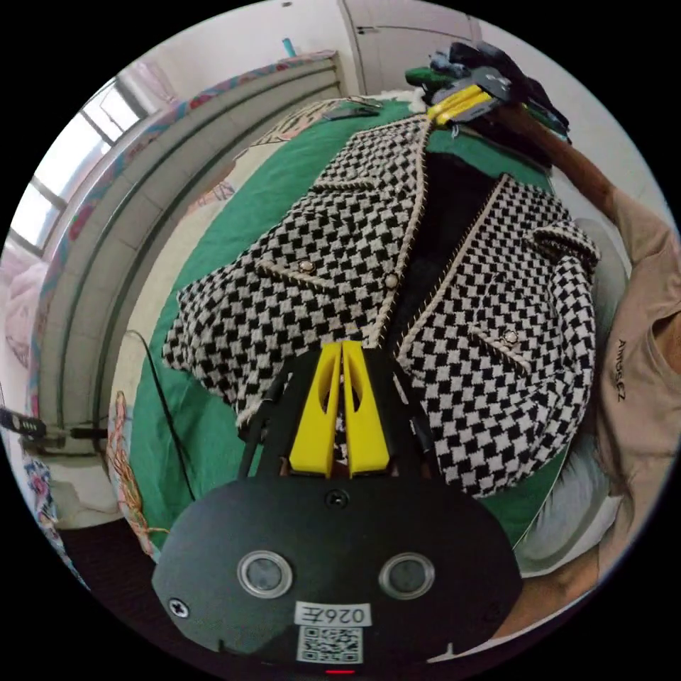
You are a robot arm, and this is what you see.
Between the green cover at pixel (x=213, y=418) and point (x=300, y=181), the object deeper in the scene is point (x=300, y=181).
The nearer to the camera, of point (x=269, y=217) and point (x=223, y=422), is point (x=223, y=422).
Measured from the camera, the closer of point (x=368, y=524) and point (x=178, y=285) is point (x=368, y=524).
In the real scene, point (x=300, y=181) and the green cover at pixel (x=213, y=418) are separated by 44 centimeters, point to point.
